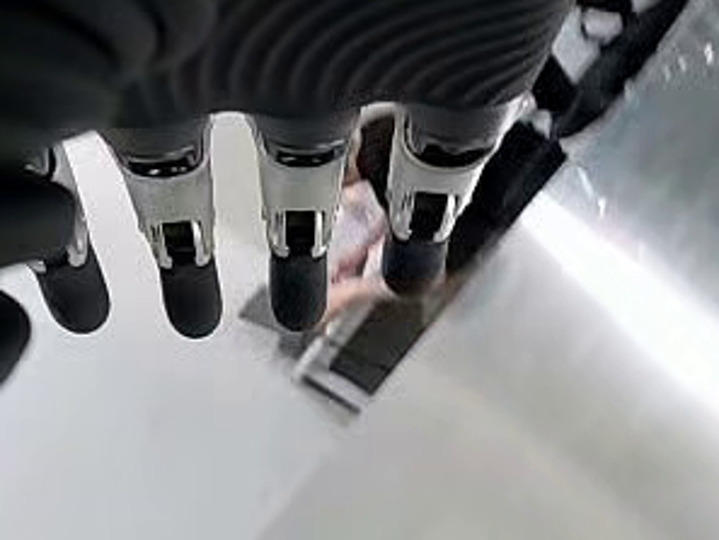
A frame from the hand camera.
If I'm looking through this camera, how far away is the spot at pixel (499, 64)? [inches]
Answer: 3.9 in
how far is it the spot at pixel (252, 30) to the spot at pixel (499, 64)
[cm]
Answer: 3.1 cm
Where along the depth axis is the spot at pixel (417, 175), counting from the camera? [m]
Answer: 0.143 m
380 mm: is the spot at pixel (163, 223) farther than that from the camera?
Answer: nope
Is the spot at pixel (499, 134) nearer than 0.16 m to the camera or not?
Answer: yep
